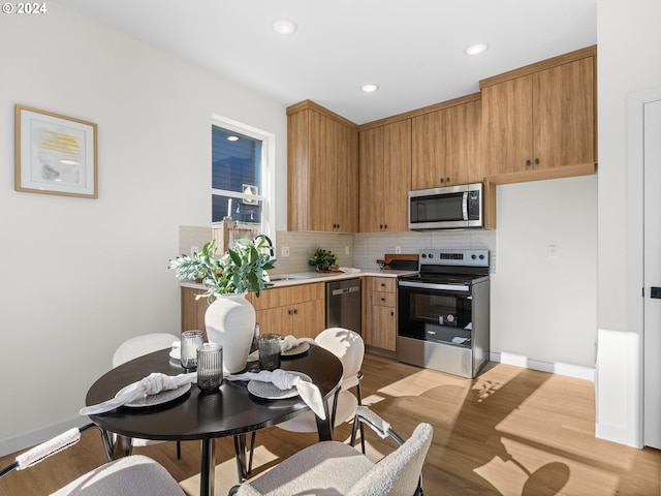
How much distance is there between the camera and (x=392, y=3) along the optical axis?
2.17 m

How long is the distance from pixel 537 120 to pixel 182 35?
9.49ft

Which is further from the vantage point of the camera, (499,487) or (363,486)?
(499,487)

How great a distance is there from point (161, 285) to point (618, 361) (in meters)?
3.16

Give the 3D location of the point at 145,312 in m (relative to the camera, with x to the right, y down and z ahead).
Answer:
(-1.39, 0.48, 2.54)

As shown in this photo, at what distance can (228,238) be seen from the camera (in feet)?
9.57

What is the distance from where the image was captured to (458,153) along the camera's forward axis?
354 cm

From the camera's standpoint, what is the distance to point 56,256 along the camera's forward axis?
2137 millimetres

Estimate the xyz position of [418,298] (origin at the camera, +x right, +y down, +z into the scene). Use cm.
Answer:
(90, 51, 344)

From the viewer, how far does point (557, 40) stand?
2.56 meters

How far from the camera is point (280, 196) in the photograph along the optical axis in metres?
3.71

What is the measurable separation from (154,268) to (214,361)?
5.77 ft

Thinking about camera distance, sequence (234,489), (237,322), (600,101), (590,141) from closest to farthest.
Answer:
1. (234,489)
2. (237,322)
3. (600,101)
4. (590,141)

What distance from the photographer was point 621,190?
6.79ft

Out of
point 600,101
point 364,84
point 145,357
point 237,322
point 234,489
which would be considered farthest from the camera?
point 364,84

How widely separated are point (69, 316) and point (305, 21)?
251 centimetres

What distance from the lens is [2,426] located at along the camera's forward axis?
1954mm

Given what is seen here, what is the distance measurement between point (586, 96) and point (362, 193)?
93.3 inches

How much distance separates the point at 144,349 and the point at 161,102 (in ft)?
6.39

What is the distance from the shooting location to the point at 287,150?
3.80 m

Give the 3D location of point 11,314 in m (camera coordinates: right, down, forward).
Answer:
(-1.86, 0.39, 1.98)

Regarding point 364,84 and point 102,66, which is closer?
point 102,66

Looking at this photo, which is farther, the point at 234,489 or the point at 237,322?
the point at 237,322
